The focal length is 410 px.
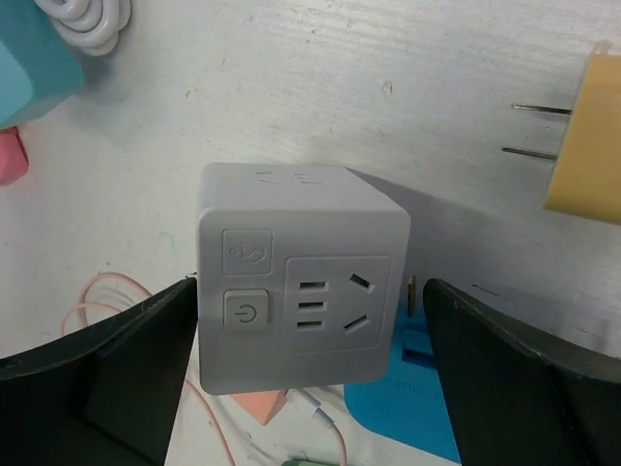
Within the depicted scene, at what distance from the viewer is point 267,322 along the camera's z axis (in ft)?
0.374

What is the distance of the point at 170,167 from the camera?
0.218 metres

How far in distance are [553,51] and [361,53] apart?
6.4cm

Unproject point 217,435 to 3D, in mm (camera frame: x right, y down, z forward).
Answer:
(-60, 130, 259)

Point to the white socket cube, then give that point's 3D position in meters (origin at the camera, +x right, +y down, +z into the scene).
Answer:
(286,223), at (-0.006, -0.002, 0.107)

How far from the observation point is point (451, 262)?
0.155 m

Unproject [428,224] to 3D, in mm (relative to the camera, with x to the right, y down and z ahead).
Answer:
(45, -3, 156)

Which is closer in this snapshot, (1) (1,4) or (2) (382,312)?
(2) (382,312)

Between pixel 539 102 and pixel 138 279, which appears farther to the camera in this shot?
pixel 138 279

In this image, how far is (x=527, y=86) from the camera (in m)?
0.129

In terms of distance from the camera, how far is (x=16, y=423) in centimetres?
5.9

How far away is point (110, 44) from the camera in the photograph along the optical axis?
0.211 meters

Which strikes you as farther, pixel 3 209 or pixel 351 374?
pixel 3 209

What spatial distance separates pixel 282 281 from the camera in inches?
4.37

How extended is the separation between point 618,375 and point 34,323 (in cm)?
40.8

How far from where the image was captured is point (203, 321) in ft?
0.362

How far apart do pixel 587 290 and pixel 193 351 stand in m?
0.206

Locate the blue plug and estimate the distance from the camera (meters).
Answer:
(405, 411), 0.164 meters

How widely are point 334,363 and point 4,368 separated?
3.22 inches
